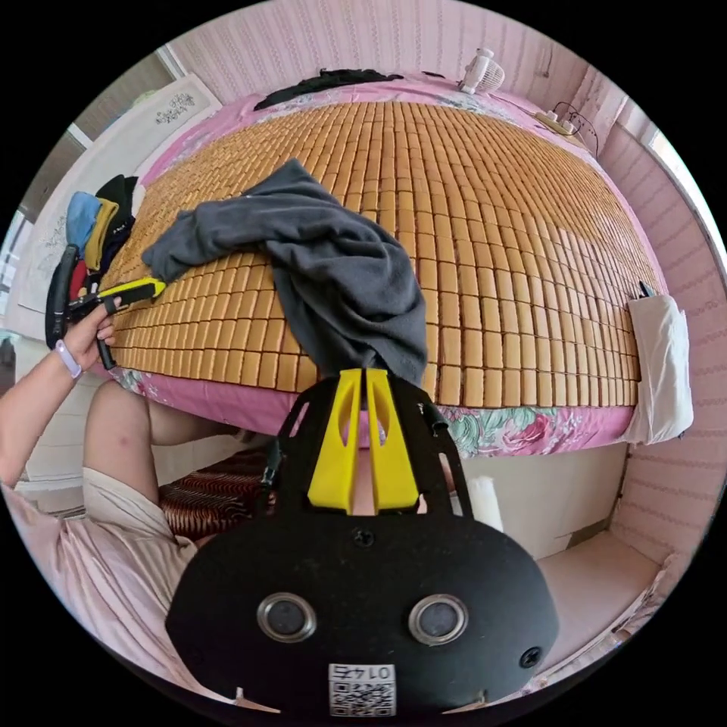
- Work out how far point 295,249 is from the camera's viewpoint.
- Roughly 233 millimeters.
- Where along the depth axis is point 192,244, counting from the camera?
- It's roughly 244 millimeters from the lens.
- What's the difference between how far point 536,372 is and how far point 423,482 is from the camera?
- Point 536,372 is farther by 142 millimeters.
- Depth reading at point 503,201?
- I'd estimate 233 millimeters.
- Where along the depth axis is point 344,363, counting from the camera?
- I'd estimate 218 millimeters.
- Say the depth of point 235,341.
- 242 millimeters.
